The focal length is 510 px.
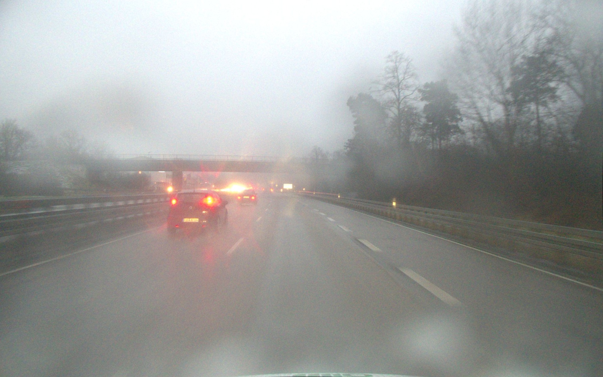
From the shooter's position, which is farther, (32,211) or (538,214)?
(538,214)

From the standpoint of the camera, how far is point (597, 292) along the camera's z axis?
8.77m

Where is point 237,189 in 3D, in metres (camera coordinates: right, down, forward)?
(-5.97, 0.31, 43.72)

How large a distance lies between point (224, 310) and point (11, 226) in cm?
695

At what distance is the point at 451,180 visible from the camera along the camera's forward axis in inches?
1579

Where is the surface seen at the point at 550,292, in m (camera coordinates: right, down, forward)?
(3.96, 1.65, 8.23)

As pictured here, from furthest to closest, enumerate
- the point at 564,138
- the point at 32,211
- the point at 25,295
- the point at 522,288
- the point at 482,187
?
the point at 564,138 → the point at 482,187 → the point at 32,211 → the point at 522,288 → the point at 25,295

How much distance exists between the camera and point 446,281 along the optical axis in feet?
29.0

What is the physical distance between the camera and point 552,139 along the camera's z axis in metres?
37.9

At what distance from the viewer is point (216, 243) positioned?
15251mm

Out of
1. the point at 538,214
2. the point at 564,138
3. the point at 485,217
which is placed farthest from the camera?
the point at 564,138

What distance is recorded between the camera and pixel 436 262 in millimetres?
11239

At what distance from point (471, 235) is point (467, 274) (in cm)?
1052

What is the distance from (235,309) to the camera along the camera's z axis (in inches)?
255

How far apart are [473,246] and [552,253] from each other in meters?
2.26

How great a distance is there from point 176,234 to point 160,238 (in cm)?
46

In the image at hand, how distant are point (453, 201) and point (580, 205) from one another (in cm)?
1595

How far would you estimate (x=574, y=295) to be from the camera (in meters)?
8.11

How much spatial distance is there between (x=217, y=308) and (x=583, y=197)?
20.7 metres

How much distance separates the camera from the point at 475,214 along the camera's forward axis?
32832 mm

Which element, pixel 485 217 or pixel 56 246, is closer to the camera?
pixel 56 246

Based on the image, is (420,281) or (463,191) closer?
(420,281)

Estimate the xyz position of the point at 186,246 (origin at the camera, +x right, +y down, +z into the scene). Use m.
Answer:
(-3.56, 1.72, 15.06)
